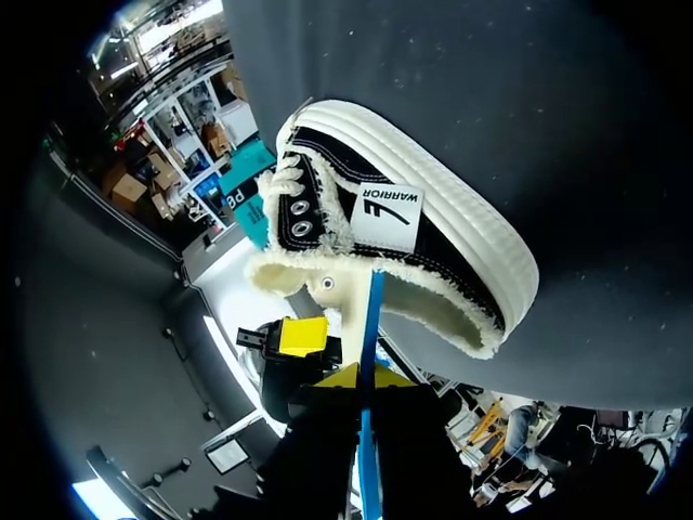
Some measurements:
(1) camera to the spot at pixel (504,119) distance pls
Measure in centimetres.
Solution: approx. 6.5 cm
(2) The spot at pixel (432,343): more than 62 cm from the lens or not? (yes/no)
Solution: no
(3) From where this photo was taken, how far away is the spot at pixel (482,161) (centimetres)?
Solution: approx. 9.2 cm
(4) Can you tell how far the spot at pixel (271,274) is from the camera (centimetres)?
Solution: approx. 14.2 cm
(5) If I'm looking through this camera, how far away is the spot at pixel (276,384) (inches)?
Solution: approx. 8.2 in
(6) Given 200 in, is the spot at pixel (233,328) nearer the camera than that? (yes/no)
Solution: yes
